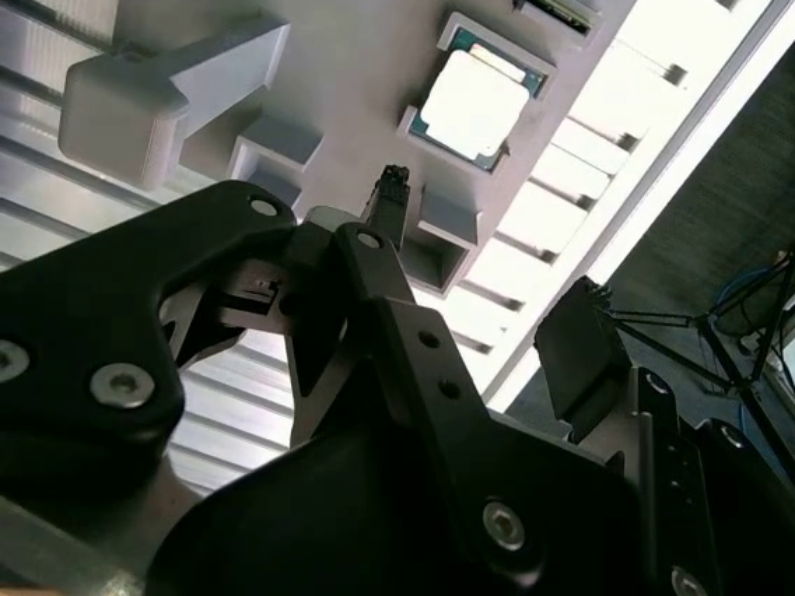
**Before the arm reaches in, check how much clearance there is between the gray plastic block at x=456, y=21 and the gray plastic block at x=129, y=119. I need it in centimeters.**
~7 cm

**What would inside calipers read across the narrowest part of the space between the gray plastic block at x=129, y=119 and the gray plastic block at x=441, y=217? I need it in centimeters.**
~9 cm

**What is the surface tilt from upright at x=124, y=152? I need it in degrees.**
~88°

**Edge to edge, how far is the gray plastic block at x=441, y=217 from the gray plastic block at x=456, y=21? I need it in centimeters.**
~7 cm

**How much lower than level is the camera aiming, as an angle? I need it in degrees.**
~55°

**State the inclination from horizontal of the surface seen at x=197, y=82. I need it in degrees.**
~88°

